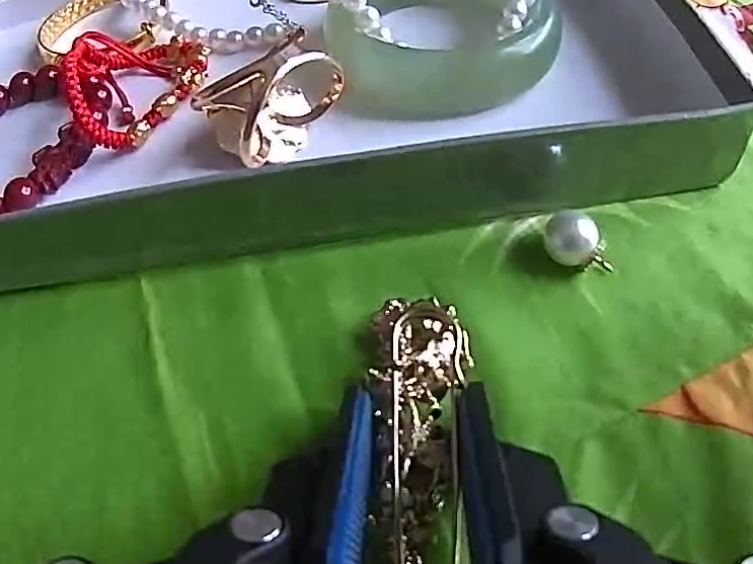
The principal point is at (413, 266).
Q: Using the camera axes x forward, y left, z up, what are the x, y, z coordinates of the loose pearl in cm?
A: 14.7, -3.7, 0.4
Q: Estimate the offset from the camera to the gold brooch in cm, expressed along x forward, y left, z up.
A: 12.8, -0.1, -3.0
